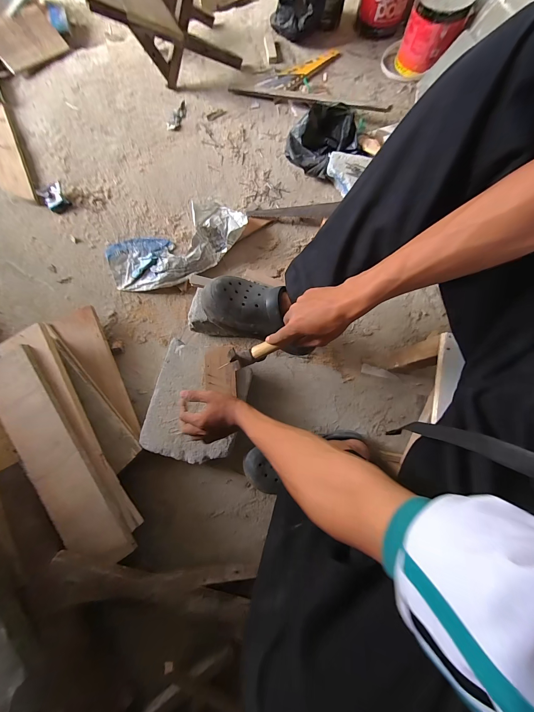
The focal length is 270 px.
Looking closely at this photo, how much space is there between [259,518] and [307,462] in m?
0.391

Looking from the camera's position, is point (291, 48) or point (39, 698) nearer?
point (39, 698)

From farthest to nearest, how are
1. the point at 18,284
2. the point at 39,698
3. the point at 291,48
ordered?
the point at 291,48 > the point at 18,284 > the point at 39,698

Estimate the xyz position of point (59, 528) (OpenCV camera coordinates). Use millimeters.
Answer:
(-405, 336, 517)

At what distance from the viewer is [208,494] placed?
61.7 cm

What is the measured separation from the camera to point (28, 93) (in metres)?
0.824

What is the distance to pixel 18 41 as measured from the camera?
32.31 inches

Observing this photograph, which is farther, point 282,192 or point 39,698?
point 282,192

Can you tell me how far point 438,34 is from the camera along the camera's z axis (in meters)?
0.804

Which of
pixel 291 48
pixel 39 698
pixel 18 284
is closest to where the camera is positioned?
pixel 39 698

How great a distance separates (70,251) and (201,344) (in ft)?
1.472

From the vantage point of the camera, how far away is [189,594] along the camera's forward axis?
0.508 m

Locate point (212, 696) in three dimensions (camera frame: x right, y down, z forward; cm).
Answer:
(-10.1, 62.4, 49.6)

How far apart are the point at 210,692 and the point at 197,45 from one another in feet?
4.945

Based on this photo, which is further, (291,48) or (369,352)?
(291,48)

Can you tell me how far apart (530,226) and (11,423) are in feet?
2.835

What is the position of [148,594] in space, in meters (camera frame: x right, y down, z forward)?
(-0.219, 0.438, 0.494)

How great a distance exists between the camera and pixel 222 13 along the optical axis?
35.86 inches

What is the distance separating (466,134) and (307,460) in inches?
15.08

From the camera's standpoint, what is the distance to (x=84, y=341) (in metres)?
0.646

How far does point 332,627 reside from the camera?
0.207 m

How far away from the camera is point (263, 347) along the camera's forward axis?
0.490m

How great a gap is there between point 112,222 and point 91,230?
0.062 meters
